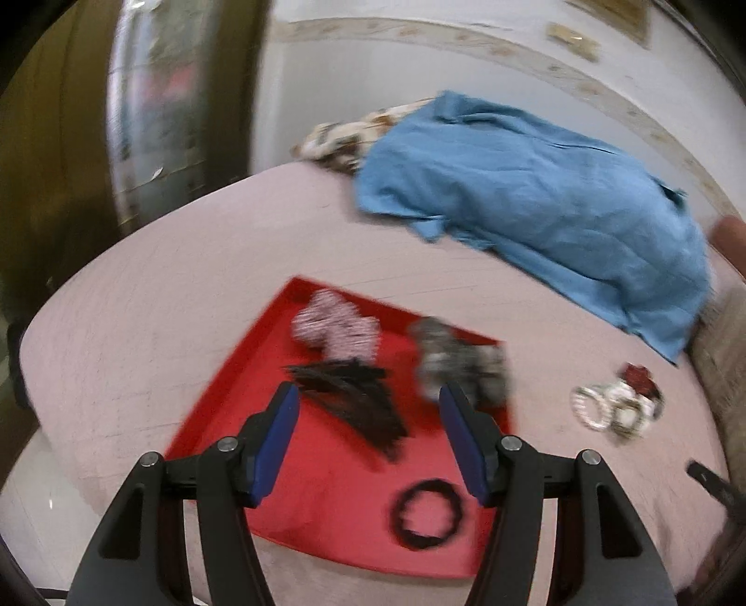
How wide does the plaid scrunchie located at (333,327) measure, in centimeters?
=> Approx. 5.6 cm
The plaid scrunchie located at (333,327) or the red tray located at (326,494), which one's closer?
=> The red tray
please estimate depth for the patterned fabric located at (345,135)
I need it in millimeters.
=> Approx. 640 mm
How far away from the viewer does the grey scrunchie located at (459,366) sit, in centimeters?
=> Approx. 22.7 cm
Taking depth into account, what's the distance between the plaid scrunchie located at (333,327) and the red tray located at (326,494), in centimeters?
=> Approx. 14.1 cm
